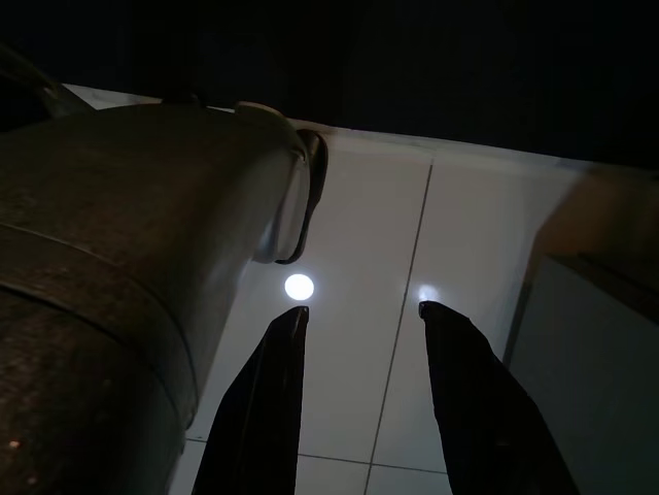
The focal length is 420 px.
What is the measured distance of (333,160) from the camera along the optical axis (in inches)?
23.58

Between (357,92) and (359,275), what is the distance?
0.265 meters

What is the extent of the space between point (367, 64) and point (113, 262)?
53.6cm

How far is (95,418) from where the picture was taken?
10.7cm

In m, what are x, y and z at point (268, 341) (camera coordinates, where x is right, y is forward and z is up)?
(-0.014, 0.092, -0.023)

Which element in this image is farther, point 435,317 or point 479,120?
point 479,120

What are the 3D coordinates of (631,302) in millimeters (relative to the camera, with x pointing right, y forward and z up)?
(297, 408, -64)

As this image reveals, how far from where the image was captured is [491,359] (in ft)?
0.287

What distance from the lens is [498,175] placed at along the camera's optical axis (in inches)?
23.51

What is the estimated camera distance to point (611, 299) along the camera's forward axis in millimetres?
429

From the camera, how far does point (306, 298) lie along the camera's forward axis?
0.641 metres

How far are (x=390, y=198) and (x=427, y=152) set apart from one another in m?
0.083

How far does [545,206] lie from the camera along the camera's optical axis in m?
0.610

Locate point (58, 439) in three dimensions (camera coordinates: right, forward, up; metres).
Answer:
(-0.066, 0.100, -0.049)

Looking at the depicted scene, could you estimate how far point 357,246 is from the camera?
0.625 meters

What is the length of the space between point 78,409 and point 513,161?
0.605 m

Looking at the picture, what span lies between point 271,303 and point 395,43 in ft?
1.343

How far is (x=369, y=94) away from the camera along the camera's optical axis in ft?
1.878

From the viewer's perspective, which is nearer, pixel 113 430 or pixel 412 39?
pixel 113 430

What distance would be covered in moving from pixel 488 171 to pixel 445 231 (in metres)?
0.104
